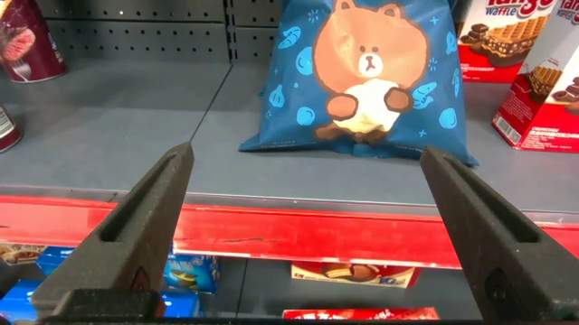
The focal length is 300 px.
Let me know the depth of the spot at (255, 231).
around 0.234 m

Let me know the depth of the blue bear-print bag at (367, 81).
around 0.235 m

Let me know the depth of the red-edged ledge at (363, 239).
around 0.232 m

